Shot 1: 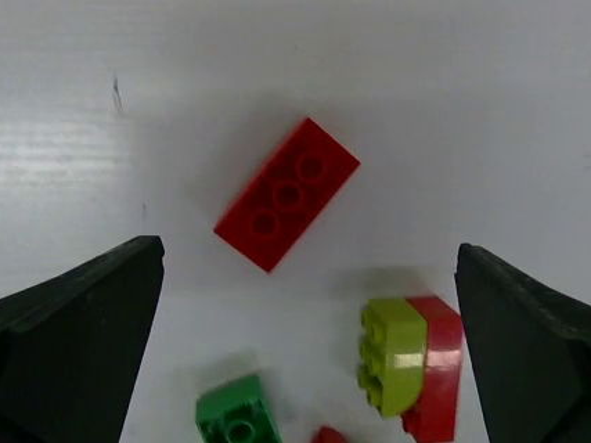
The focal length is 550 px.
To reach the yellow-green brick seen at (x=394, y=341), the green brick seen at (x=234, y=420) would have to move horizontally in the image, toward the right.
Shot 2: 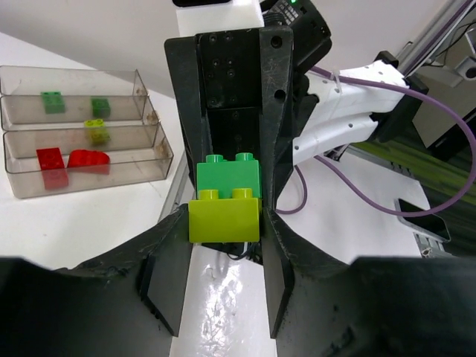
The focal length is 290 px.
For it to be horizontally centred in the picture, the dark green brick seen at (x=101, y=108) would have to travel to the right.
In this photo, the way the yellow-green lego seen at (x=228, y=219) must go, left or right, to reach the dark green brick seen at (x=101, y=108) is left.
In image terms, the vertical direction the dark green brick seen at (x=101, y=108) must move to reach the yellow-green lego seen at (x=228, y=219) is down.
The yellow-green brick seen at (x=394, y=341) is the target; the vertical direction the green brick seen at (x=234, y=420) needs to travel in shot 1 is up.
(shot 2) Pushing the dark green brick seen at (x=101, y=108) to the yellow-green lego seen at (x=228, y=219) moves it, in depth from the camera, closer
